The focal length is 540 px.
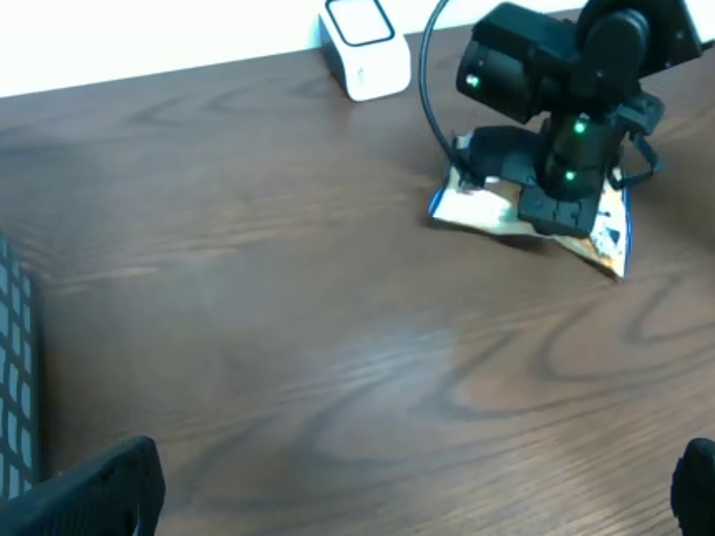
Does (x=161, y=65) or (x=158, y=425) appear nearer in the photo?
(x=158, y=425)

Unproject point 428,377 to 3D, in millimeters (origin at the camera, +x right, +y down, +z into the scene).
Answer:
(60, 91, 442)

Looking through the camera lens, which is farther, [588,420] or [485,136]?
[485,136]

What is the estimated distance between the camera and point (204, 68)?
0.741m

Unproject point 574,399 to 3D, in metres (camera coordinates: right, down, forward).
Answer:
(0.179, 0.108, 0.425)

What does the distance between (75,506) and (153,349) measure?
40.6 centimetres

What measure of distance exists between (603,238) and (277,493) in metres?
0.357

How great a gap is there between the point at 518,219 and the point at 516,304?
0.260 feet

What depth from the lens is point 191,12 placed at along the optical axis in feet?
2.299

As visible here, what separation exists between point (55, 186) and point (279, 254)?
258 mm

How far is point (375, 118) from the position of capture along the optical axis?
0.667 m

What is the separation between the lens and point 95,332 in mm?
478

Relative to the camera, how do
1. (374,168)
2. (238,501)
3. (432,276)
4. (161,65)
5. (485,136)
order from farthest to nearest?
1. (161,65)
2. (374,168)
3. (432,276)
4. (485,136)
5. (238,501)

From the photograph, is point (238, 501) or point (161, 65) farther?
point (161, 65)

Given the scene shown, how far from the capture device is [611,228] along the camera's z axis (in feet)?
1.614

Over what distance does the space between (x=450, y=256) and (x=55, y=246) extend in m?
0.377

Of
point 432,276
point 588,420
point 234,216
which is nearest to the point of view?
point 588,420

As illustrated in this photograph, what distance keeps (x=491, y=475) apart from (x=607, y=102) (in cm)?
27.7

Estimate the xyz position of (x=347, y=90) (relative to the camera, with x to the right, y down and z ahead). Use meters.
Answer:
(-0.011, -0.222, 0.683)

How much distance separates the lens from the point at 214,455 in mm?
406

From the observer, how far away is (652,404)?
1.375ft

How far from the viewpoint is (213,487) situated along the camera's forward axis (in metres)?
0.392

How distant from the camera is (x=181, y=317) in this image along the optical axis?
484 millimetres
